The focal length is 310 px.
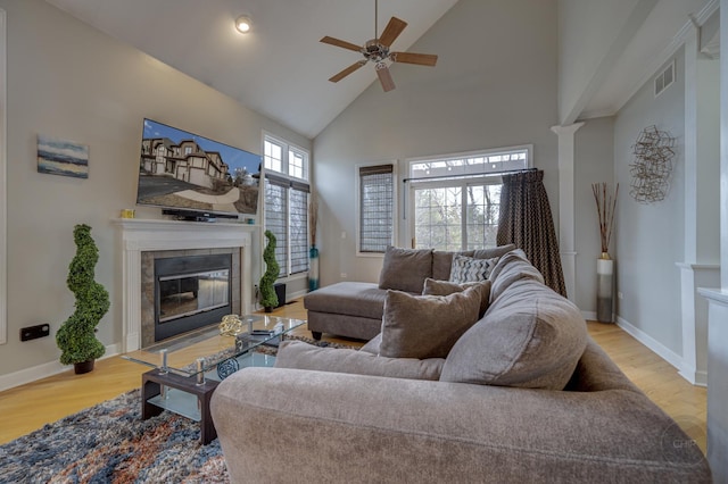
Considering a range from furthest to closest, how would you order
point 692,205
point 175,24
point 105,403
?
1. point 175,24
2. point 692,205
3. point 105,403

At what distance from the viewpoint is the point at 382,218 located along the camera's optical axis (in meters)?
5.21

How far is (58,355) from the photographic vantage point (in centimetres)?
254

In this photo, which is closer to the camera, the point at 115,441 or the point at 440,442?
the point at 440,442

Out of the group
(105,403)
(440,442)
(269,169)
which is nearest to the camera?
(440,442)

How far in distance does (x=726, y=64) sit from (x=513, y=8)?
409cm

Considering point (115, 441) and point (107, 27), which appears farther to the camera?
point (107, 27)

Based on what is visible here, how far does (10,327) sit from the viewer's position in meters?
2.30

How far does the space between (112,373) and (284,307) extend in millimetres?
2370

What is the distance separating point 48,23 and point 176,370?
295 cm

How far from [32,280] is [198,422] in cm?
191

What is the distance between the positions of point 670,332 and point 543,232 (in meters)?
1.68

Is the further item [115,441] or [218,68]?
[218,68]

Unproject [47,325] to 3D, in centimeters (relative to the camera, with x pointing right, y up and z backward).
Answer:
(-256, -67, -248)

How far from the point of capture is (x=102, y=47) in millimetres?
2783

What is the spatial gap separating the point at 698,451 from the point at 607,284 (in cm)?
405

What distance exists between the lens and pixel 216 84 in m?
3.77

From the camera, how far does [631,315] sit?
3.46 m

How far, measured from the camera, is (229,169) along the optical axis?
3.86 metres

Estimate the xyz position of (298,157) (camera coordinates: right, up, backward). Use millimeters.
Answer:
(-1160, 1503, -5453)

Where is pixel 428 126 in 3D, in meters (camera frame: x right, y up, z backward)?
(1.02, 1.82, -4.86)

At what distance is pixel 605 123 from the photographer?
3.89 m

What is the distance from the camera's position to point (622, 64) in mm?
2898
